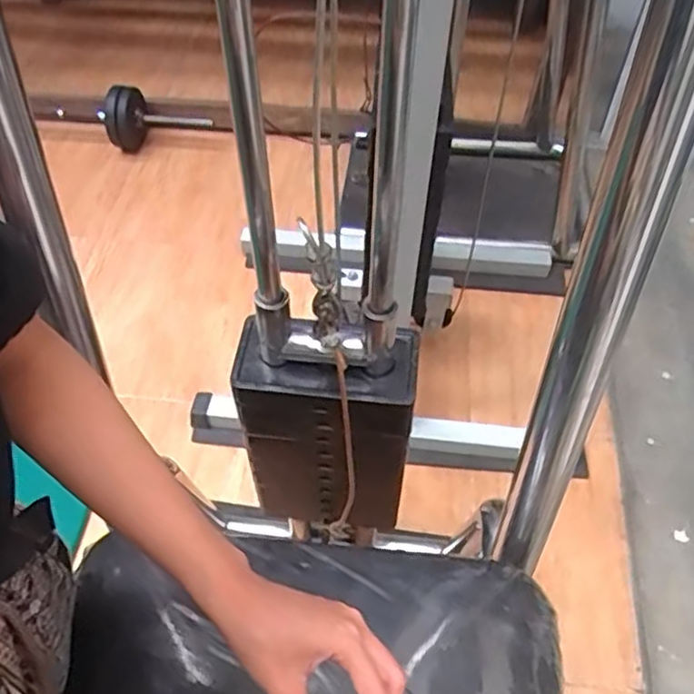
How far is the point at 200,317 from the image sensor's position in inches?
63.63

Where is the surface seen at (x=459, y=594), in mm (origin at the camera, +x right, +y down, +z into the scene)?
(107, 235, 631)

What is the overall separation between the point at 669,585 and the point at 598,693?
0.221m

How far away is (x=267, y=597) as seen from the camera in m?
0.399

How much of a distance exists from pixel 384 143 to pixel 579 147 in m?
1.315

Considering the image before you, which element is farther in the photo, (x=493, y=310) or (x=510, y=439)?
(x=493, y=310)

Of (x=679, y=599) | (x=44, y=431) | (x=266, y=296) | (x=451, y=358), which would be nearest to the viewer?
(x=44, y=431)

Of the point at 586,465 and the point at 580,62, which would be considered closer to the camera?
the point at 586,465

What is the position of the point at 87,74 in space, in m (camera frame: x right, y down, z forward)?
(-0.853, -0.895, 2.183)

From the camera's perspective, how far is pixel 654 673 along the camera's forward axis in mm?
1086

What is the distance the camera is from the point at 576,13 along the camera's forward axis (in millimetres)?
1679

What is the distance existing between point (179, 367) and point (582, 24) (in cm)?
130.7

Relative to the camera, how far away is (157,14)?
2.421 meters

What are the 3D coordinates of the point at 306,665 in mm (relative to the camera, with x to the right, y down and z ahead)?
(-23, 182, 379)

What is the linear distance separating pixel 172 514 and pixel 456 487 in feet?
3.253

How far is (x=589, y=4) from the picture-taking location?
62.58 inches

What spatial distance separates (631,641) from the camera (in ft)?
3.713

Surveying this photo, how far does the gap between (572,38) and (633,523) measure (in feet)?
4.090

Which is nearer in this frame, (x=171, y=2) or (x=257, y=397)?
(x=257, y=397)

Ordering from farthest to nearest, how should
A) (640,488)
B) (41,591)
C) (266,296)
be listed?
(640,488), (266,296), (41,591)

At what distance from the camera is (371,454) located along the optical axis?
2.661 feet

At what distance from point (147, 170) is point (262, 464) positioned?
4.348 feet

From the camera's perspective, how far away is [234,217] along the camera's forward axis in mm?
1754
